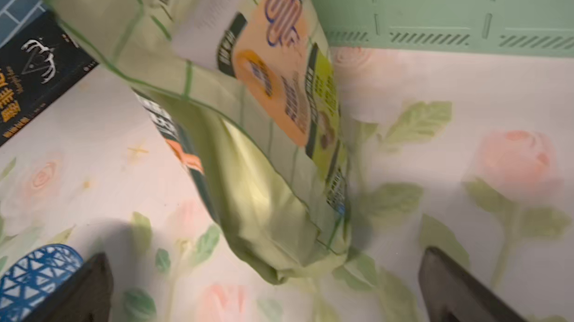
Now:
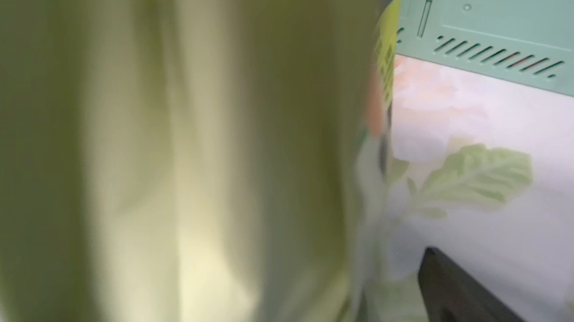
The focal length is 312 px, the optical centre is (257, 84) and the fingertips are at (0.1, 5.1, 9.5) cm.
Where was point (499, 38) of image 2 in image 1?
[426, 28]
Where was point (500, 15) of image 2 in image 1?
[421, 15]
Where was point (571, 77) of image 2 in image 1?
[478, 42]
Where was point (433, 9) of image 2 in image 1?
[379, 18]
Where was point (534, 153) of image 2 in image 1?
[454, 99]
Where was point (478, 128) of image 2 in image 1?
[421, 89]
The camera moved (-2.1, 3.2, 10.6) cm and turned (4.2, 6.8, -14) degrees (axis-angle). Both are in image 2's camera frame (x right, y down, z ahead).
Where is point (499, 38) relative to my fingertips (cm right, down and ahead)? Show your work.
In image 1: (426, 28)
Lens distortion: small
Without the rotation = (426, 28) rotated by (-4.2, -6.8, 14) degrees = (385, 89)
Disparity in x = 385 - 499 = -114 px
Pixels from centre = 385 - 257 = 128 px
Depth = (focal length * move right - pixels from centre * move ahead) / disparity = (312 * (-2.1) - 128 * 10.6) / (-114) = (-655.2 - 1356.8) / (-114) = -2012 / (-114) = 17.6 cm
Right of the camera = (x - centre x) * depth / focal length = (499 - 257) * 17.6 / 312 = 13.7 cm
Down from the camera = (y - centre y) * depth / focal length = (38 - 84) * 17.6 / 312 = -2.6 cm
From the fingertips = (right, down, depth) - fingertips = (13.7, -2.6, 17.6) - (0.1, 5.1, 9.5) = (13.6, -7.7, 8.1) cm
Between the fingers? no
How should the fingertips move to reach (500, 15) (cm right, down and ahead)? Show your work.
In image 1: (421, 15)
Lens distortion: small
Without the rotation = (421, 15) rotated by (-4.2, -6.8, 14) degrees = (384, 76)
Disparity in x = 384 - 500 = -116 px
Pixels from centre = 384 - 257 = 127 px
Depth = (focal length * move right - pixels from centre * move ahead) / disparity = (312 * (-2.1) - 127 * 10.6) / (-116) = (-655.2 - 1346.2) / (-116) = -2001.4 / (-116) = 17.3 cm
Right of the camera ≈ 13.5 cm
Down from the camera ≈ -3.6 cm
From the fingertips = (right, down, depth) - fingertips = (13.5, -3.6, 17.3) - (0.1, 5.1, 9.5) = (13.4, -8.7, 7.8) cm
Between the fingers? no
